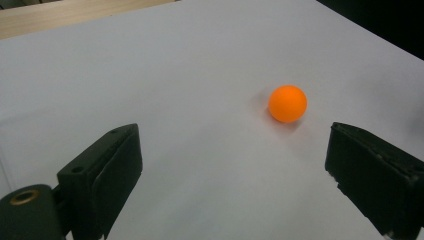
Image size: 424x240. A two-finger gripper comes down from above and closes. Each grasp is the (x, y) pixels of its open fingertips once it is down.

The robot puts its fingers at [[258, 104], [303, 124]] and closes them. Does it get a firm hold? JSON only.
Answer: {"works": true}

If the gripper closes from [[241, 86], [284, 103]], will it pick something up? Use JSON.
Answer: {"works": false, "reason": "finger_hits_object"}

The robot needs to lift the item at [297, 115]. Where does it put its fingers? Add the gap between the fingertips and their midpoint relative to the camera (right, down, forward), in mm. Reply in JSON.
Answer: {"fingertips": [[257, 101], [305, 124]], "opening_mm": 58, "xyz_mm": [76, -8, 241]}

